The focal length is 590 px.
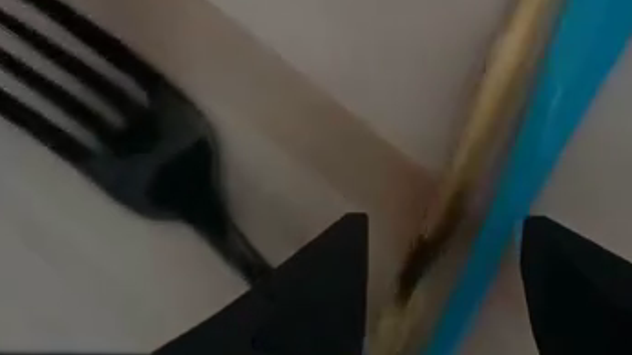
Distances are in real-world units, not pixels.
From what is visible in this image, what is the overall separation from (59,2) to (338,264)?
80 mm

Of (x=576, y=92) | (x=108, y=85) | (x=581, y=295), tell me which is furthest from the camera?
(x=108, y=85)

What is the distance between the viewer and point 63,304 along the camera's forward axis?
12.7cm

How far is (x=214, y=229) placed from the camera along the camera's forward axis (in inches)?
4.71

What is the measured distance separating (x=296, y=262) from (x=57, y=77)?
0.226 ft

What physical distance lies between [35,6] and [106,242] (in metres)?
0.048

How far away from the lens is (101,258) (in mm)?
125

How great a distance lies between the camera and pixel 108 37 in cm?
12.0

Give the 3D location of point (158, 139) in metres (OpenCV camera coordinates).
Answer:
(-0.030, -0.007, 0.120)

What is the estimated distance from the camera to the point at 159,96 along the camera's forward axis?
0.119 metres

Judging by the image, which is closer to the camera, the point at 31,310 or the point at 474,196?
the point at 474,196

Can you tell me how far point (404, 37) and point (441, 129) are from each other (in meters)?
0.019

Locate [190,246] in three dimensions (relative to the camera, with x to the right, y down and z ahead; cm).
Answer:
(-2.4, 1.3, 12.1)

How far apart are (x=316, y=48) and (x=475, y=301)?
0.056 meters

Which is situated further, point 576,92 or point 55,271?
point 55,271

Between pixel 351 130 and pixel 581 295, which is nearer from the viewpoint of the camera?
pixel 581 295

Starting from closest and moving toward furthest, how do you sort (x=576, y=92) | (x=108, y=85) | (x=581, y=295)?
1. (x=581, y=295)
2. (x=576, y=92)
3. (x=108, y=85)

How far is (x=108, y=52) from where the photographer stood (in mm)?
121

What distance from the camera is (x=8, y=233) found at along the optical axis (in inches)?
5.05

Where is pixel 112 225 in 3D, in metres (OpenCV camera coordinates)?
(-0.039, 0.009, 0.124)

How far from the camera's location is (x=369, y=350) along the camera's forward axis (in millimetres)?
113

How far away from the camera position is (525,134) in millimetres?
103
